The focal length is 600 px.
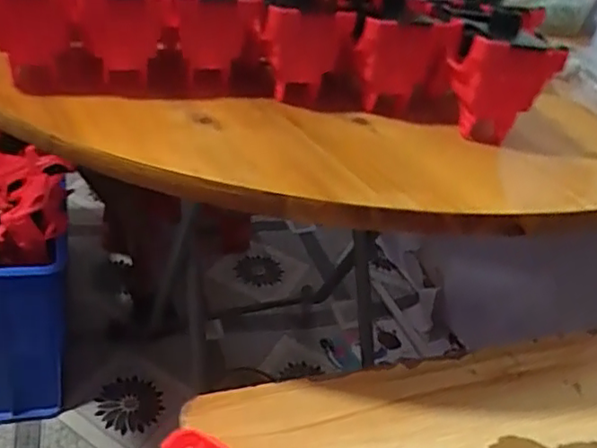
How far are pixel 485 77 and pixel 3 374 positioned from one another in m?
0.93

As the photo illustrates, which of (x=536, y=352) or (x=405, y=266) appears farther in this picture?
(x=405, y=266)

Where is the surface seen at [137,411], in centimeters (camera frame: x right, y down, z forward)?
(-31.1, 36.3, 114.1)

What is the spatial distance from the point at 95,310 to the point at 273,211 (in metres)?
0.88

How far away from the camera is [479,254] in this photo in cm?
128.5

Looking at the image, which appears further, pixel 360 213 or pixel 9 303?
pixel 9 303

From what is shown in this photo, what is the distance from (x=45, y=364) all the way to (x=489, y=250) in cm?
88.1

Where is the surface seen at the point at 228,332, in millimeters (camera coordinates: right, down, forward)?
(-155, 239, 1315)

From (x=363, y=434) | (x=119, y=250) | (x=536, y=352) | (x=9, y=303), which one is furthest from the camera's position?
(x=119, y=250)

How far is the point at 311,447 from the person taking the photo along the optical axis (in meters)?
0.46

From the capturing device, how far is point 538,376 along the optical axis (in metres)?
0.57

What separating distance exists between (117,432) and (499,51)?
0.92 metres

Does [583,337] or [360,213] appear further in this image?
[583,337]

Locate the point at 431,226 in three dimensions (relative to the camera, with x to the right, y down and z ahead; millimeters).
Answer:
(96, 2, 448)

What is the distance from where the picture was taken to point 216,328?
1287 millimetres

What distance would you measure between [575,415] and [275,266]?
1126mm

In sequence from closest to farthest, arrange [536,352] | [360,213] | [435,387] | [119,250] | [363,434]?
[360,213] < [363,434] < [435,387] < [536,352] < [119,250]

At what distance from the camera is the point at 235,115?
1.742 ft

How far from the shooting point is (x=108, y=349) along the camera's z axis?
1257mm

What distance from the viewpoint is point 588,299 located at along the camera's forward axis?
120.7 cm

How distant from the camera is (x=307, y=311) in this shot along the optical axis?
1375 mm

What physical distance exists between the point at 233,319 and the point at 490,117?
34.16 inches

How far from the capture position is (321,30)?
0.58m
